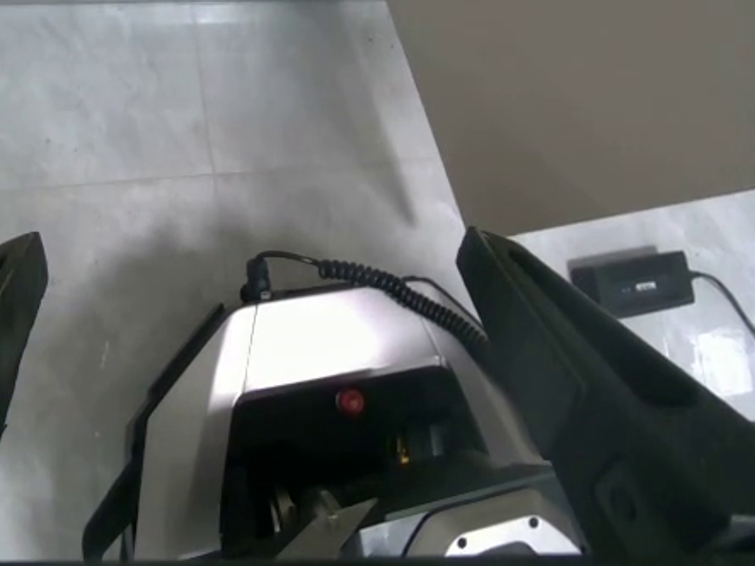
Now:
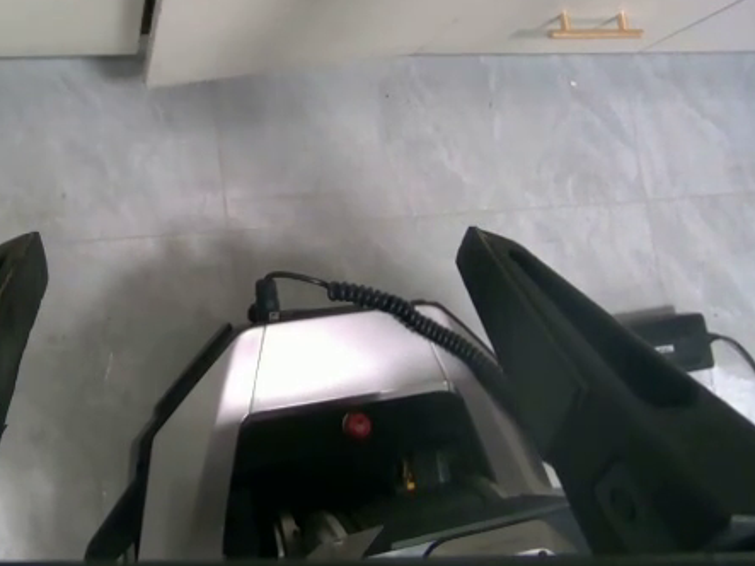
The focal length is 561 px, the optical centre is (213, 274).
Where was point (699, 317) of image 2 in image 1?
[681, 255]
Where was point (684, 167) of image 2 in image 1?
hidden
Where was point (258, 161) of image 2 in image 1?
[242, 105]
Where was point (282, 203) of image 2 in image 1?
[267, 147]
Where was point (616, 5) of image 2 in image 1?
out of view
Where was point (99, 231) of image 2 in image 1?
[85, 176]
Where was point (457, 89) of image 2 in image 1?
hidden
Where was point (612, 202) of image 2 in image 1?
hidden
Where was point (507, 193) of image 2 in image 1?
hidden
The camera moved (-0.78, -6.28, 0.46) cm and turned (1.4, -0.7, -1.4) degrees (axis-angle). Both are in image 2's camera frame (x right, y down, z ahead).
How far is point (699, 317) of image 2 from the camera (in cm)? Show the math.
Match in image 1: (681, 255)
Lens distortion: too large to triangulate
Depth ≈ 93.8 cm
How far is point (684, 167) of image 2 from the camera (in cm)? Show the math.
Match in image 1: hidden, so can't triangulate
Depth ≈ 105.5 cm
